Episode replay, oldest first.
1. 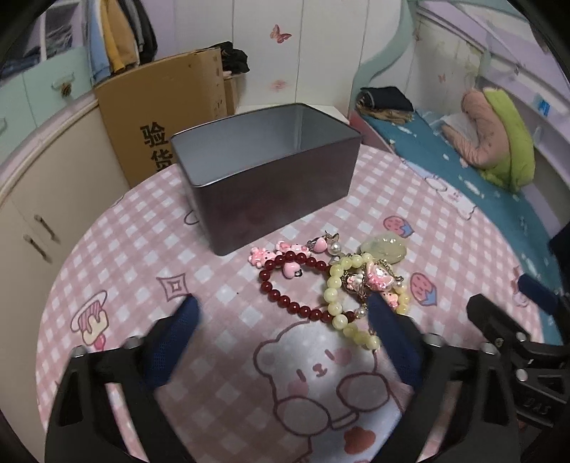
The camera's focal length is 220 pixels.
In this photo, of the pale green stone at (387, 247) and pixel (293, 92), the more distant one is pixel (293, 92).
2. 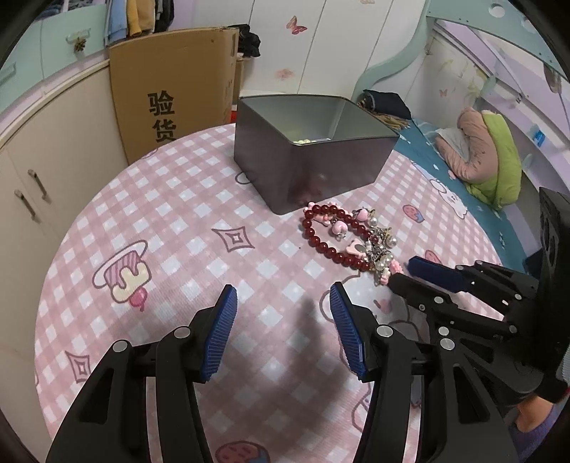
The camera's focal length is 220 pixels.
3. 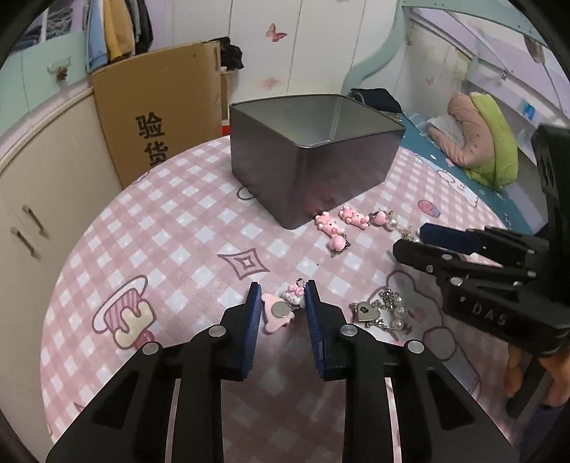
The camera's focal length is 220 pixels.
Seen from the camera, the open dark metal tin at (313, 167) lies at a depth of 0.127 meters.
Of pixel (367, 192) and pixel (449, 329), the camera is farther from pixel (367, 192).
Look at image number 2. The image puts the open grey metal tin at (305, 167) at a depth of 0.152 meters.
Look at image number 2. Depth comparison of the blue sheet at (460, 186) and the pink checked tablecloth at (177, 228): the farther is the blue sheet.
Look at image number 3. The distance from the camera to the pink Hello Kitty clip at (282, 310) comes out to 0.122 meters.
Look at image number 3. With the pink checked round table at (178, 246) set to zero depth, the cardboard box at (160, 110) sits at 0.428 meters.
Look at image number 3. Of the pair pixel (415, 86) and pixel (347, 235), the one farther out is pixel (415, 86).
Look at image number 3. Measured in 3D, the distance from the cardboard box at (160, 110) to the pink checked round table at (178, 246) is 0.698 meters.
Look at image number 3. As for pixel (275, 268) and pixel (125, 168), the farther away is pixel (125, 168).
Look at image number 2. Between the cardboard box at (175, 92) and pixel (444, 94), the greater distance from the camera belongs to pixel (444, 94).
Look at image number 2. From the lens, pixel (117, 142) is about 0.671 meters away.
